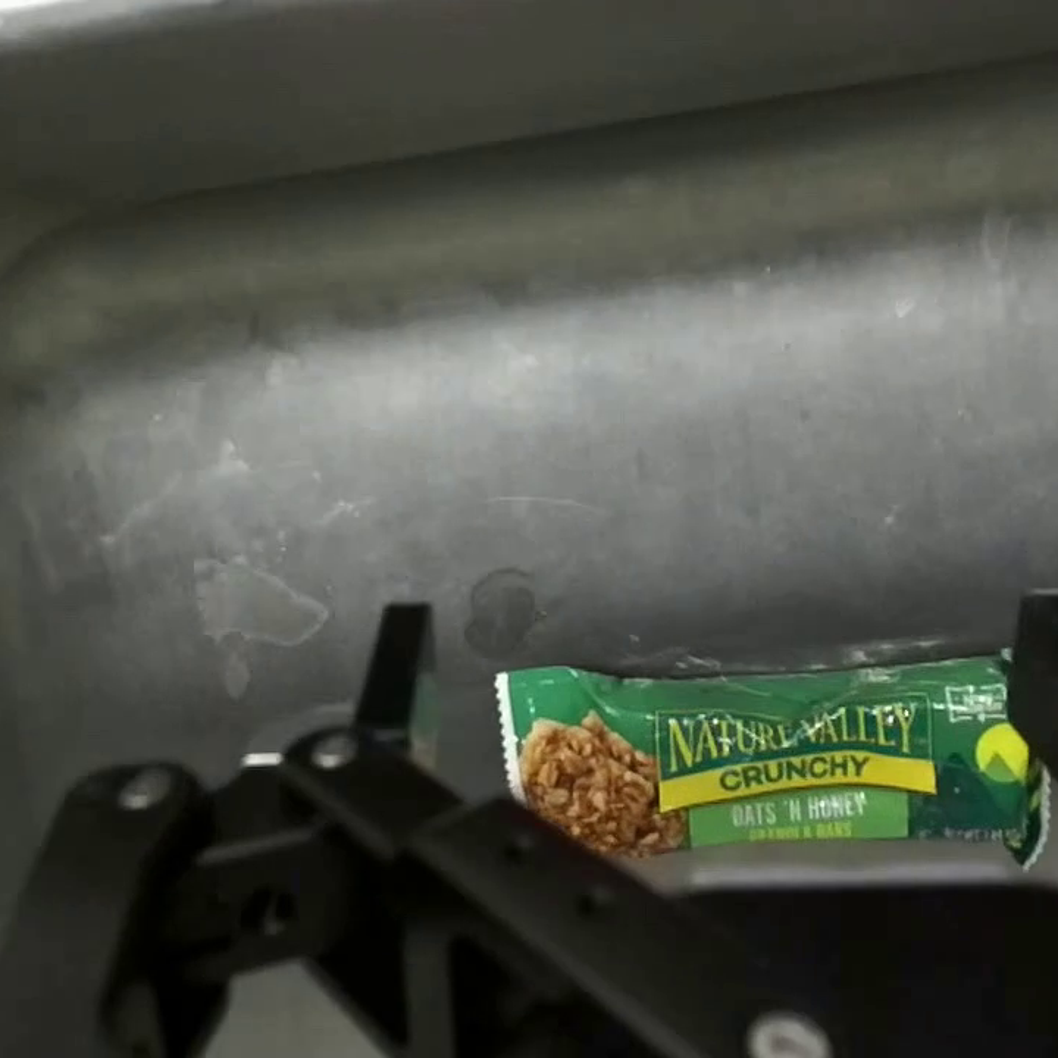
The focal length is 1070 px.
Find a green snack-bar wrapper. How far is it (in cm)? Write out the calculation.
Pixel: (664, 766)
Opposite edges: (772, 675), (772, 839)
Apparent span = 839 - 675 = 164 px
Actual span ≈ 4.0 cm
Depth = focal length · actual span / apparent span = 1070 · 4.0 / 164 = 26.1 cm
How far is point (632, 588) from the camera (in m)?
0.28
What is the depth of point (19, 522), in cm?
27.1
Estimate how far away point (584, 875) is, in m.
0.09
